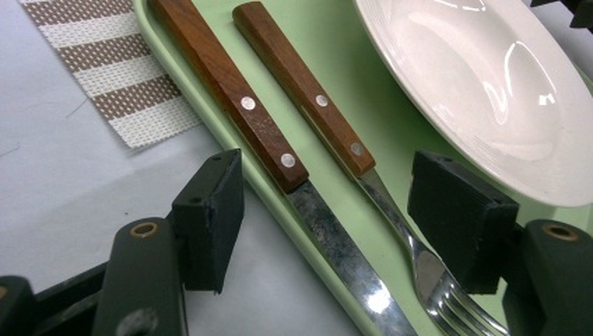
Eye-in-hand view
[request] Calculate the distance from the knife at (280,150) to the fork at (336,133). (in cm) Format: JSON
[reply] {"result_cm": 3.1}
[request] So how far is the spot at pixel (534,56) from the spot at pixel (585,101) (cm)? Format: JSON
[reply] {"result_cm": 4.7}
[request] I'd like the distance from the camera to the knife at (280,150). (in cm) Format: JSON
[reply] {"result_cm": 11.7}
[request] distance the spot at pixel (239,184) and the spot at pixel (476,94)
(in cm) Format: JSON
[reply] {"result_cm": 19.9}
[request] Compared with the fork at (336,133), is the spot at pixel (214,312) farther from the camera? Format: JSON
[reply] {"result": false}
[request] How much farther than the spot at pixel (239,184) is the spot at pixel (554,172) from the camera (cm)? Format: JSON
[reply] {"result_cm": 7.8}
[request] How far off is the spot at pixel (534,56) from whoever took this picture (cm)? Format: JSON
[reply] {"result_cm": 22.7}
[request] dist the spot at pixel (214,312) to the spot at pixel (231,217) (cm)? Format: JSON
[reply] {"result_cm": 3.7}
